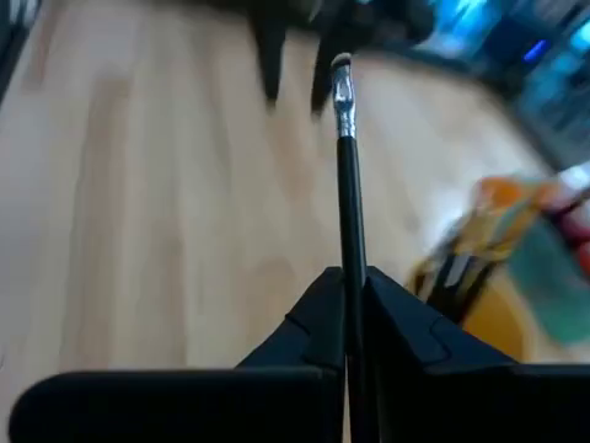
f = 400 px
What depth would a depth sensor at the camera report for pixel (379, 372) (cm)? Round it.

Pixel (379, 372) sits about 8 cm away.

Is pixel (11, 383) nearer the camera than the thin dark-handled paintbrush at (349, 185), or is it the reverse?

The thin dark-handled paintbrush at (349, 185) is closest.

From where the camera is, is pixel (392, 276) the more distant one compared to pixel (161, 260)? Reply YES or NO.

YES

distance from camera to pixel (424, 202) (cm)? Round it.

The camera is 43 cm from pixel (424, 202).

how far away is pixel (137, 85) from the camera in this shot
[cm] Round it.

I'd estimate 39 cm.

